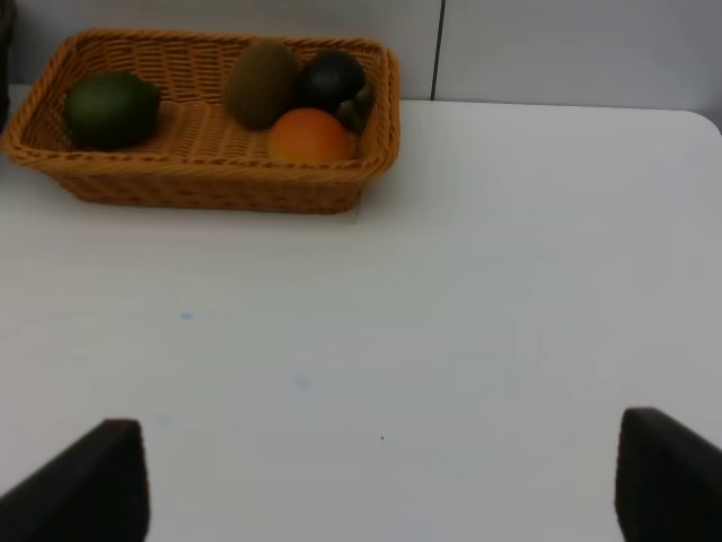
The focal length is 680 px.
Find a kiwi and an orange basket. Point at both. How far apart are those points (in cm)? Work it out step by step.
Kiwi: pixel (260, 89), depth ≈ 65.5 cm
Orange basket: pixel (201, 163), depth ≈ 55.1 cm
Gap in the image plane ≈ 9.3 cm
Depth gap = 65.5 − 55.1 = 10.4 cm
Straight-line distance = √(gap in the image plane² + depth gap²) = √(9.3² + 10.4²) = 14.0 cm
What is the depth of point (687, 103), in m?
0.733
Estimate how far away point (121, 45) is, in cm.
70.4
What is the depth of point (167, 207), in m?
0.610
